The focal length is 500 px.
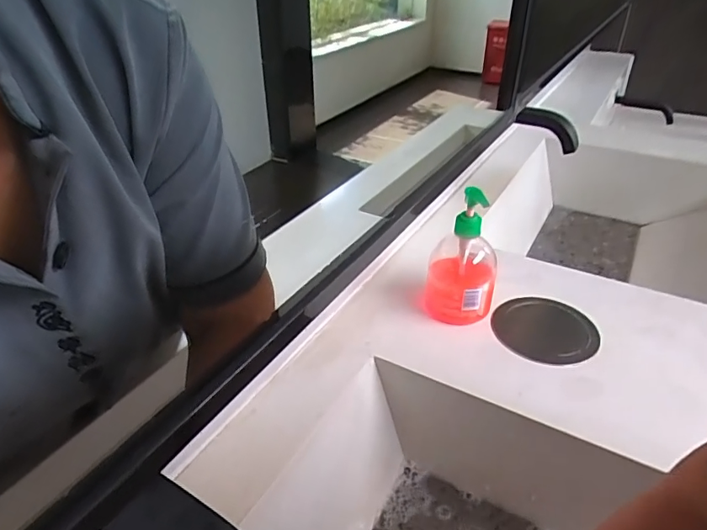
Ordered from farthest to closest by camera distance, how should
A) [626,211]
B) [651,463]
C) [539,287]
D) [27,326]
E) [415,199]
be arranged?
1. [626,211]
2. [415,199]
3. [539,287]
4. [651,463]
5. [27,326]

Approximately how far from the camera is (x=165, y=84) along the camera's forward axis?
0.338 meters

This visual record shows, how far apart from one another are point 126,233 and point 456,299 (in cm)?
38.3

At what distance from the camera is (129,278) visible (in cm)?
37.3

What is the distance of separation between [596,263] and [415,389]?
0.653 m

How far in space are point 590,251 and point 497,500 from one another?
2.163 feet

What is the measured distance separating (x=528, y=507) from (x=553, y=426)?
0.137m

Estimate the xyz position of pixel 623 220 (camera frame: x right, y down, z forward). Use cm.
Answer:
(63.5, -10.4, 118.1)

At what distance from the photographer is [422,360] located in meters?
0.569

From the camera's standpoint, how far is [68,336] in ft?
1.087

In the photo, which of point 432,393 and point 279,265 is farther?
point 279,265

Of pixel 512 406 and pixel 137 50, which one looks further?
pixel 512 406

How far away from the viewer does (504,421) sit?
53.0 cm

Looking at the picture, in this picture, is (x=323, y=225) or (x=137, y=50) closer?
(x=137, y=50)

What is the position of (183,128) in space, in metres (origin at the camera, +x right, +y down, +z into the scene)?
(-0.119, -0.096, 0.351)

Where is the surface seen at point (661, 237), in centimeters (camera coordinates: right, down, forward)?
(67.1, -6.0, 109.4)

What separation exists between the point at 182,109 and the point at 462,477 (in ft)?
1.697

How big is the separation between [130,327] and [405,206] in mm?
705

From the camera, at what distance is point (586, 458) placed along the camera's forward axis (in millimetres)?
494

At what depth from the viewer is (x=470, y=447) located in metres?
0.581

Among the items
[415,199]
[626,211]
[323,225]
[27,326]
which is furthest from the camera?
[626,211]

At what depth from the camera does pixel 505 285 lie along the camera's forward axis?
68.9cm

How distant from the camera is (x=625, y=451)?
1.551 ft
